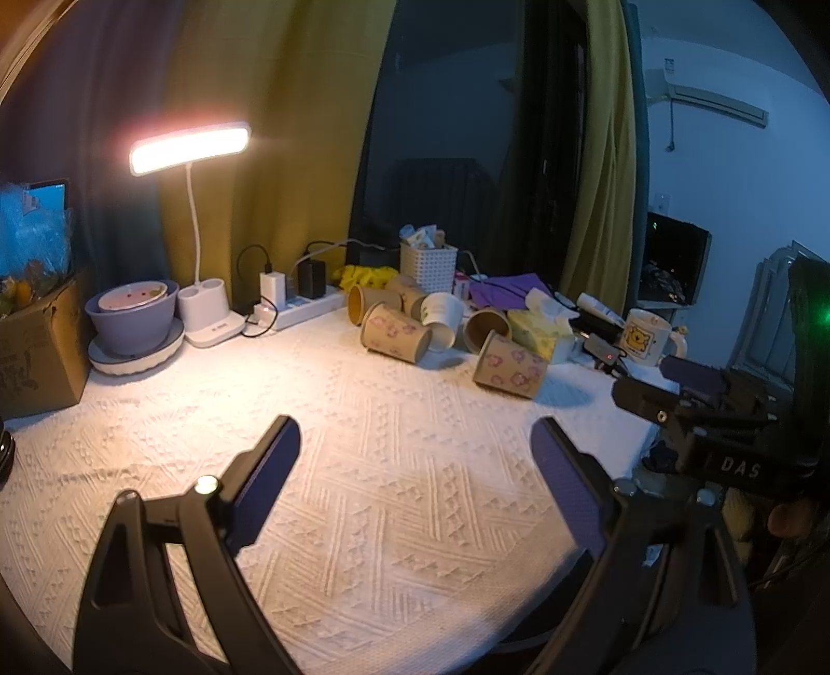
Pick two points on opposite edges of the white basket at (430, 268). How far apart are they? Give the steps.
Physical span ≈ 12.0 cm
Edge pixels: (400, 267), (455, 270)
Span in the image = √((455 − 400)² + (270 − 267)²) = 55 px
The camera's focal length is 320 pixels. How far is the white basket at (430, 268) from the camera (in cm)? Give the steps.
Depth = focal length × physical span / span in the image = 320 × 12.0 / 55 = 69.8 cm
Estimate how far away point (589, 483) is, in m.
0.07
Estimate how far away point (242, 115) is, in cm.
34.9
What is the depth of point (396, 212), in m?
0.78
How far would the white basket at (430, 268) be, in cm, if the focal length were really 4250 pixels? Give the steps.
Depth = focal length × physical span / span in the image = 4250 × 12.0 / 55 = 927.3 cm
